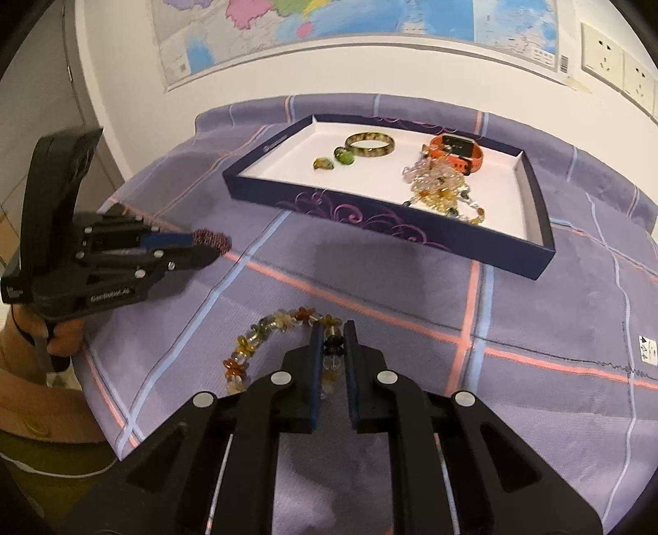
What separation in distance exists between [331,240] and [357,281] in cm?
4.3

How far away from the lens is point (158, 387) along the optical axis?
4.81 inches

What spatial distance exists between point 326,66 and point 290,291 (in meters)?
0.407

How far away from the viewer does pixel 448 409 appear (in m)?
0.065

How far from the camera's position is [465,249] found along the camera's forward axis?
16.0 centimetres

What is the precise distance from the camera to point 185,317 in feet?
0.522

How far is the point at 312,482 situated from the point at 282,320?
0.309ft

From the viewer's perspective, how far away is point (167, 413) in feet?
0.361

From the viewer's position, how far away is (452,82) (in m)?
0.276

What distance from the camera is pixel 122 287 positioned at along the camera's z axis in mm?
110

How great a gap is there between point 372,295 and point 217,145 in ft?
1.280

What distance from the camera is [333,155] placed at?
0.877 ft

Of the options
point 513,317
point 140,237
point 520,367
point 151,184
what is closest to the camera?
point 520,367

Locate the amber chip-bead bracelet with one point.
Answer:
(262, 329)

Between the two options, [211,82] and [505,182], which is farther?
[211,82]

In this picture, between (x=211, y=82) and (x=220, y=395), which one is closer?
(x=220, y=395)

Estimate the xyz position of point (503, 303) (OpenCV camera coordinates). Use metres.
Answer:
(0.113, 0.026, 0.137)

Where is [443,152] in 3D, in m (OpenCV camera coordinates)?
(0.120, -0.121, 0.233)
